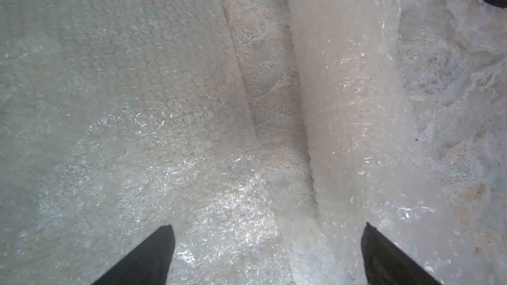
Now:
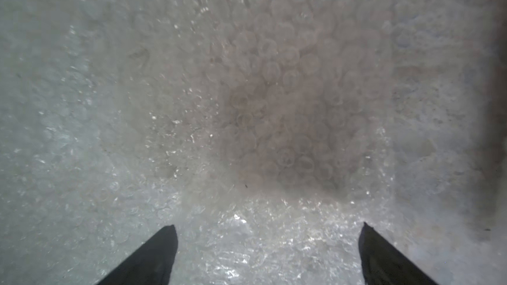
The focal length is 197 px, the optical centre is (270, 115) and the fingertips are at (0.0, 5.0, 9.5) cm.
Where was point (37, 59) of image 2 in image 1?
[48, 159]
